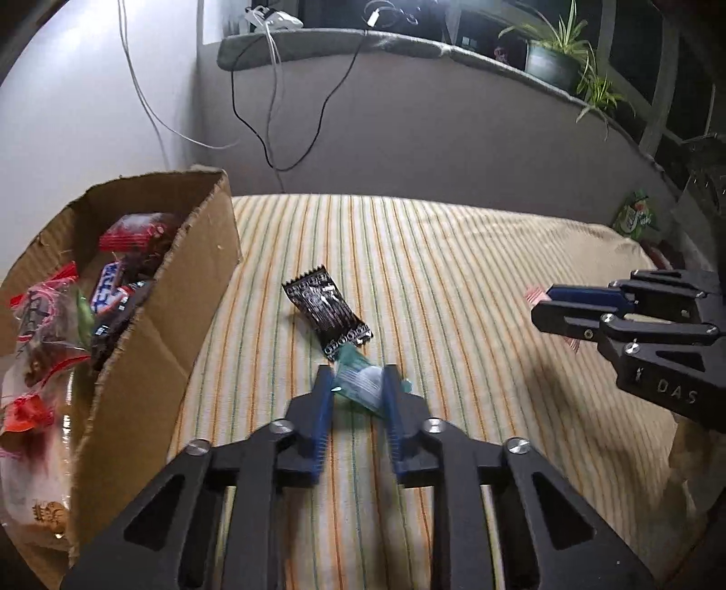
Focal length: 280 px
Say how much deeper the surface at x=554, y=194 sits than the surface at x=203, y=340. Report lengths in cm. Don't use digits.

Forty-three centimetres

What's the depth to the surface at x=289, y=358? Report lengths in cm. Don't use digits.

Fourteen centimetres

what is distance of the surface at x=375, y=62 to the camera
Report lengths in cm. Don't use digits.

Thirty-six centimetres

44 centimetres — is the surface at x=329, y=236 closer than that to the camera?

Yes

